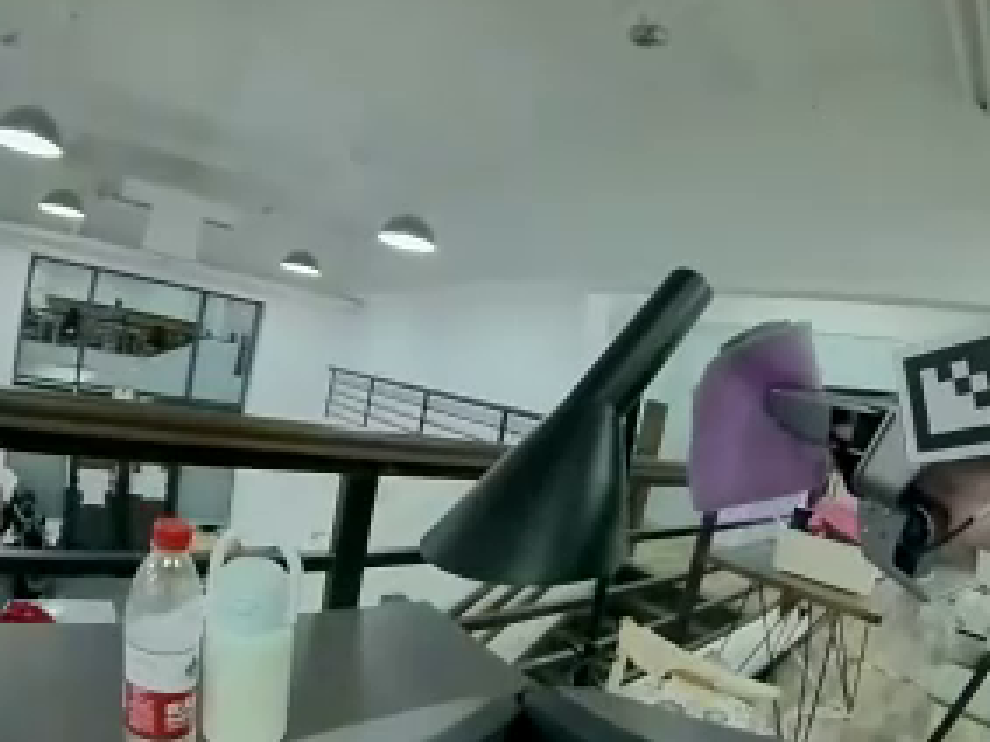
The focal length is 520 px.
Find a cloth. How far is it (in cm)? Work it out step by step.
Location: (750, 414)
Endpoints: (760, 327), (760, 516)
Span in the image = 516 - 327 = 189 px
Physical span ~ 14.3 cm
Distance = focal length * physical span / span in the image = 520 * 14.3 / 189 = 39.3 cm
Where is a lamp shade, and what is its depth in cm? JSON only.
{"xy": [589, 456], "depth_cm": 36.4}
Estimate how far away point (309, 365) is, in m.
6.671
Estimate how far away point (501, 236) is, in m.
4.806
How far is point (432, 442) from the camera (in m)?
0.965
